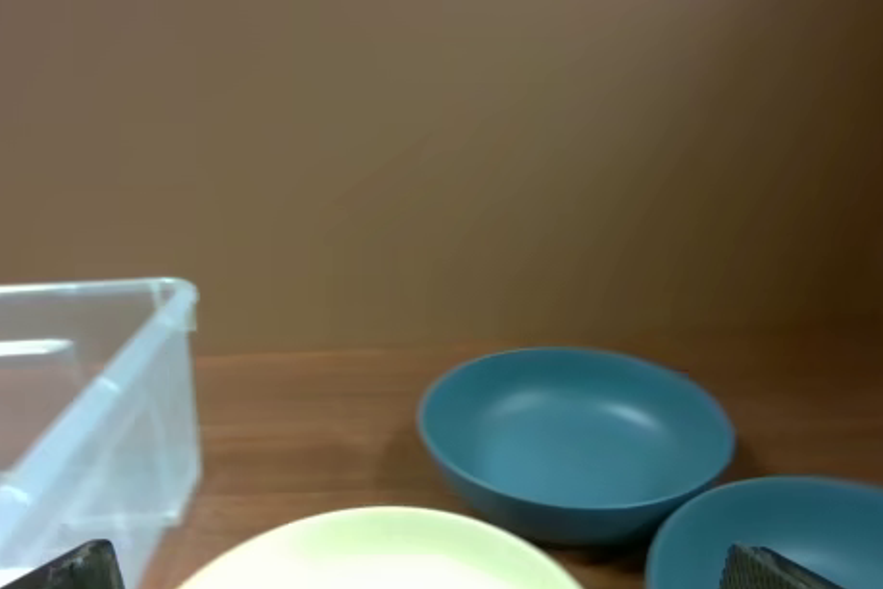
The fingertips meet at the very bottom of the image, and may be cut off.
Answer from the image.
the light blue bowl near (578, 439) forward offset from the gripper tips along the gripper's pointing direction ... 31.8 cm
the light blue bowl near (578, 439) lateral side relative to the gripper ... right
